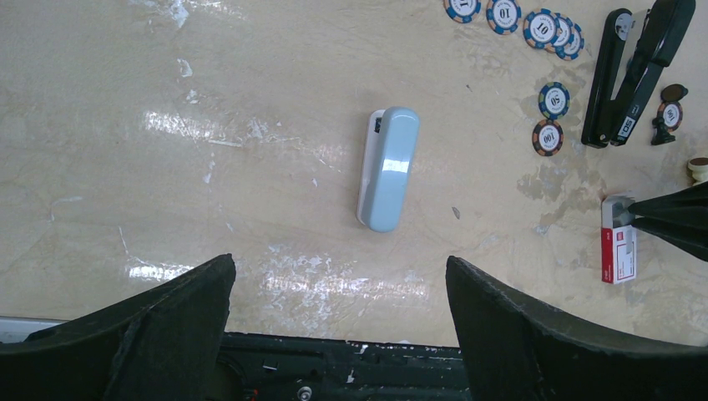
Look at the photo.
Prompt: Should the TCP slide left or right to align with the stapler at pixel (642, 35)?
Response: right

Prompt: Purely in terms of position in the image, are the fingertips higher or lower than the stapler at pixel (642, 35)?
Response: lower

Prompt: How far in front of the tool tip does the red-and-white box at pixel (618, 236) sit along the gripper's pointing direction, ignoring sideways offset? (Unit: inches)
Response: 6.5 inches

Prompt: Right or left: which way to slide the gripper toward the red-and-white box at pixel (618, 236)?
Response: right

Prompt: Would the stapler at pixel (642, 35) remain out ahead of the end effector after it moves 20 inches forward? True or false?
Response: false

